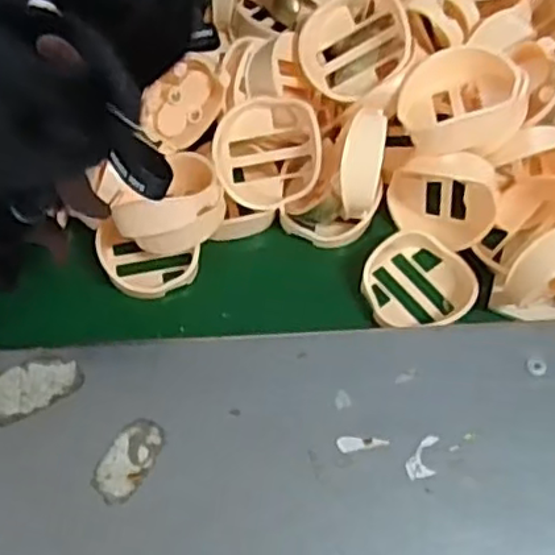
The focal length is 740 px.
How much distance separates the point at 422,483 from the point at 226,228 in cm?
17.6

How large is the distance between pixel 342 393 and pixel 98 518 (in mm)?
130

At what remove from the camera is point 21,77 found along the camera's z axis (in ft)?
0.919

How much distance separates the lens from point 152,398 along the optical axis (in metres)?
0.348

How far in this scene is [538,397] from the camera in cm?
36.3

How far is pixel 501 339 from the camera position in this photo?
0.379 m

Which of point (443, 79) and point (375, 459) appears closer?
point (375, 459)

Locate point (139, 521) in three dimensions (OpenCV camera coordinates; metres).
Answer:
(-0.063, 0.111, 0.319)

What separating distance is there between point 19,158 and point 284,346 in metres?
0.150

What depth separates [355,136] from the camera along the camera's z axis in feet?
1.249

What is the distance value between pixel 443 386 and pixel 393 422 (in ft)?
0.102

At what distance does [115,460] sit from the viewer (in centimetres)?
33.1

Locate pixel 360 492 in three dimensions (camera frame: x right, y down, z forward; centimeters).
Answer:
(3.9, 10.0, 33.5)

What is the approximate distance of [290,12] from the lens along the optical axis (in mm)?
455

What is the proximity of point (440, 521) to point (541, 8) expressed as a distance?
323 mm

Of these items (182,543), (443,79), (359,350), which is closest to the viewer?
(182,543)

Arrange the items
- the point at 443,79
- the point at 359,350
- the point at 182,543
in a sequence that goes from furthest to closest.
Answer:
the point at 443,79
the point at 359,350
the point at 182,543

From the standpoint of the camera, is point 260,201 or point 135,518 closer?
point 135,518

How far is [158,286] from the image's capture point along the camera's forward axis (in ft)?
1.333

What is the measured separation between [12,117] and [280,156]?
0.168 m

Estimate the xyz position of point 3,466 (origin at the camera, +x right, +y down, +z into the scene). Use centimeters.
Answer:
(-12.8, 8.7, 32.5)

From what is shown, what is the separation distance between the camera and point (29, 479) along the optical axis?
323mm
